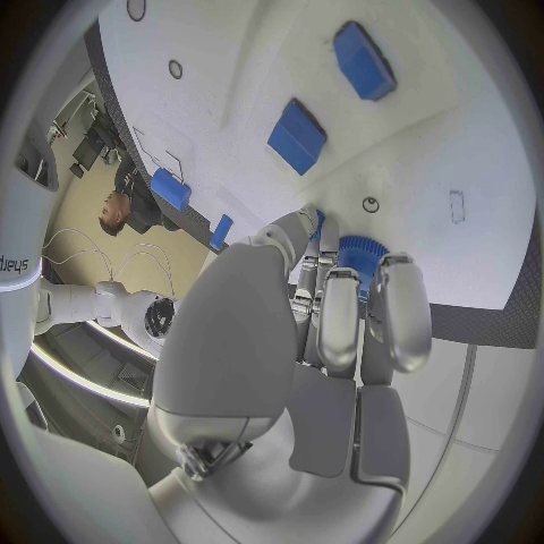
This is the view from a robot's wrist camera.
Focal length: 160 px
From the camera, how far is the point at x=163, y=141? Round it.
4 inches
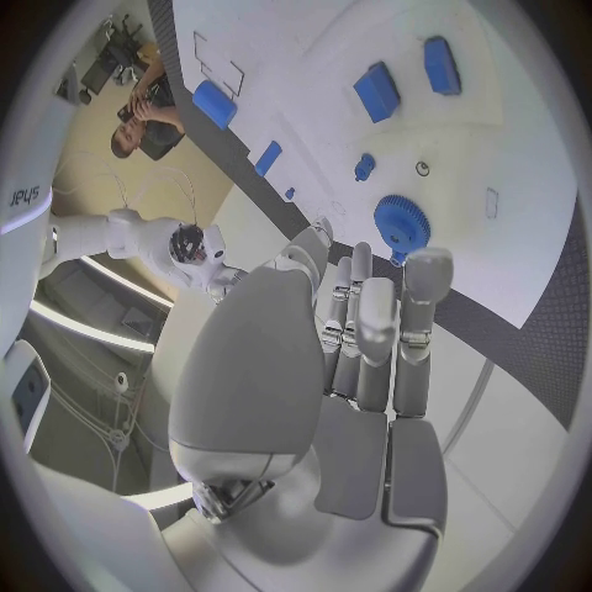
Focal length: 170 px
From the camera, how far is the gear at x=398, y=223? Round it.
5 inches
